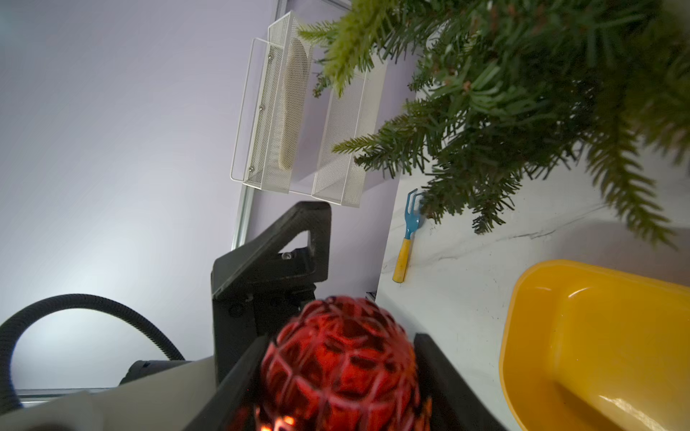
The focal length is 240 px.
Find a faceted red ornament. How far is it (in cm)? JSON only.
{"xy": [339, 365], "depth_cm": 6.8}
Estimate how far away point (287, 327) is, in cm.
7.9
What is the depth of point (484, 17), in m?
0.091
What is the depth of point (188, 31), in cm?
54.9
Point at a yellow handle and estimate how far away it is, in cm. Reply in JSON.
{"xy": [401, 267], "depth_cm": 56.9}
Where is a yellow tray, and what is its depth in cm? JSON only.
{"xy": [595, 365], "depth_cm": 24.1}
